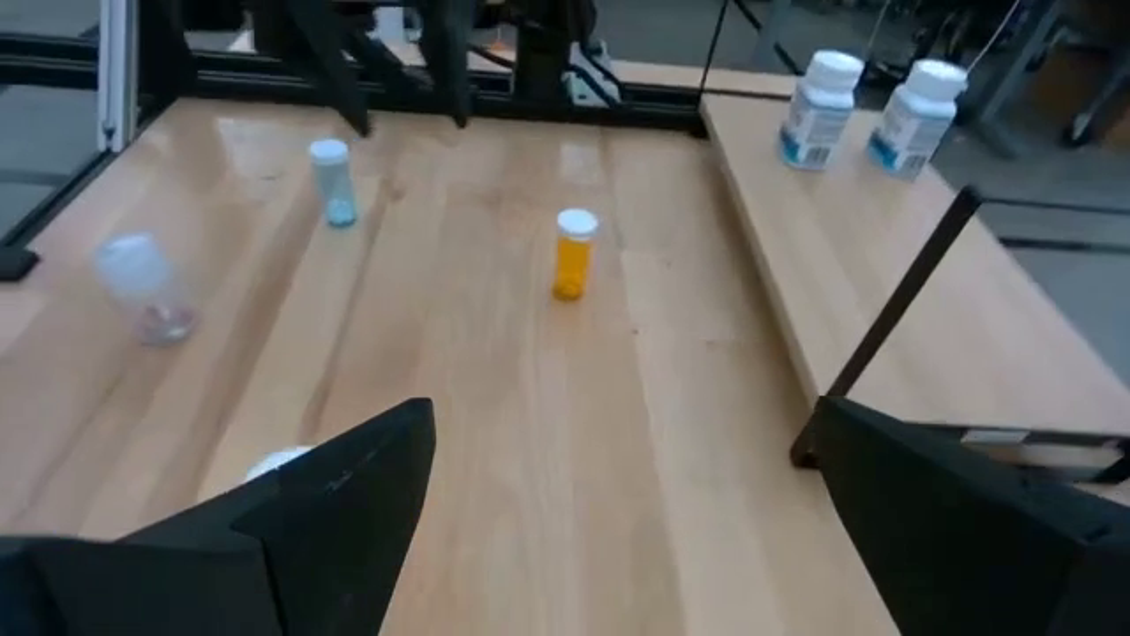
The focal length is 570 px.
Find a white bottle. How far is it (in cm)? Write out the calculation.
Location: (821, 105)
Opposite edges: (793, 100), (846, 120)
Span in pixels = √((846 - 793)² + (120 - 100)²) = 57 px
True span ≈ 4.4 cm
Depth = focal length × true span / span in pixels = 570 × 4.4 / 57 = 44.0 cm
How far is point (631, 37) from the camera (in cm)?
317.8
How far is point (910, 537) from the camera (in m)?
0.080
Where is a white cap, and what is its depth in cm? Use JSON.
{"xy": [940, 80], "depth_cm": 44.4}
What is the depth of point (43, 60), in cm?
54.3
